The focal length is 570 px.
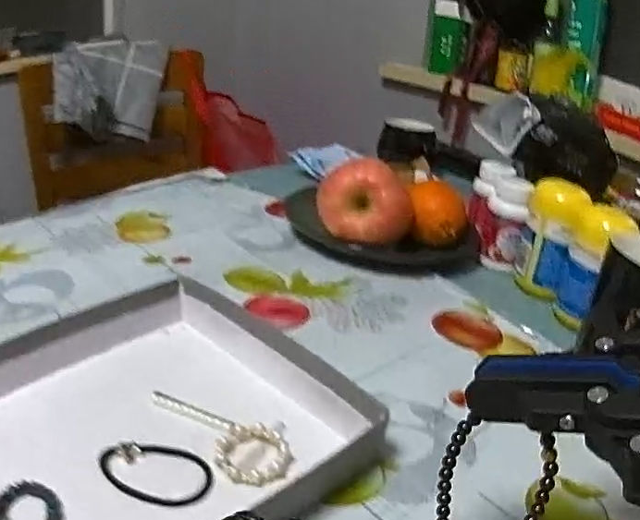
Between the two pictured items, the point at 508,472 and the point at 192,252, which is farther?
the point at 192,252

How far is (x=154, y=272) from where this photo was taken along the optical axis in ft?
1.612

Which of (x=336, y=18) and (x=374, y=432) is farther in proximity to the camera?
(x=336, y=18)

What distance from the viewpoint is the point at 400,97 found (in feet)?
3.841

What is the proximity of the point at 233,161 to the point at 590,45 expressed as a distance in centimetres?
81.7

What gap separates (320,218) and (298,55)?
3.056ft

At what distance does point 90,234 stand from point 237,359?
0.278m

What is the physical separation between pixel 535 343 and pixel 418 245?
162 mm

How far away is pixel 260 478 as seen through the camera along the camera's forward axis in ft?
0.912

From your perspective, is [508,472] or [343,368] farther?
[343,368]

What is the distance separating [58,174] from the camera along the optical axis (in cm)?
115.5

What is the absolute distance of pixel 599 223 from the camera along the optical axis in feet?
1.487

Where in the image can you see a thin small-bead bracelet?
(491, 495)

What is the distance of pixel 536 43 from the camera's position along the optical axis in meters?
0.967

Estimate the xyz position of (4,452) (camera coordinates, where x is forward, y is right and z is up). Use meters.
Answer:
(0.271, -0.178, -0.101)

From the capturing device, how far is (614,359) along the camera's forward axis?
177mm

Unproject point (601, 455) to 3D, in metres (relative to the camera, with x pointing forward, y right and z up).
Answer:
(0.148, 0.086, -0.053)

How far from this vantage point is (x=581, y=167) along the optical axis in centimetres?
62.5

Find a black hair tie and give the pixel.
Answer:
(155, 474)
